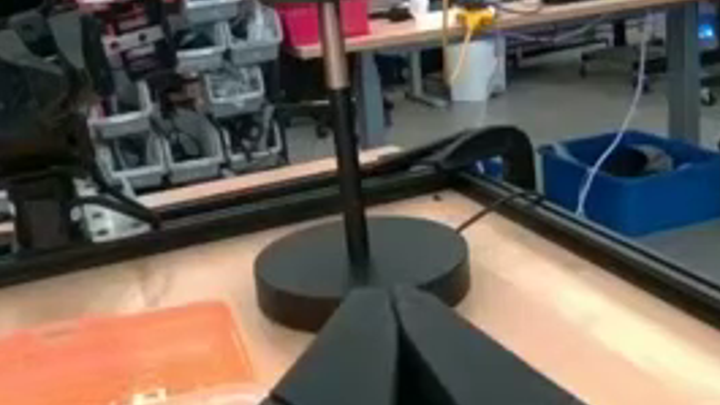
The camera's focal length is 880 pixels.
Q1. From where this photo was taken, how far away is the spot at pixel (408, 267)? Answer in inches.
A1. 24.4

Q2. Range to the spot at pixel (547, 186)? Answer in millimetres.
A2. 3277

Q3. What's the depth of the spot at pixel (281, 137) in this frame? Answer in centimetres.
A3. 261.6

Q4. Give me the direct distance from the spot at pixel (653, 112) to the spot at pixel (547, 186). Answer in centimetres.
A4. 89.0

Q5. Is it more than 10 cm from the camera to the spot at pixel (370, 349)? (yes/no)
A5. No

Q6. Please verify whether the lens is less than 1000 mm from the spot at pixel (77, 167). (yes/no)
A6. Yes

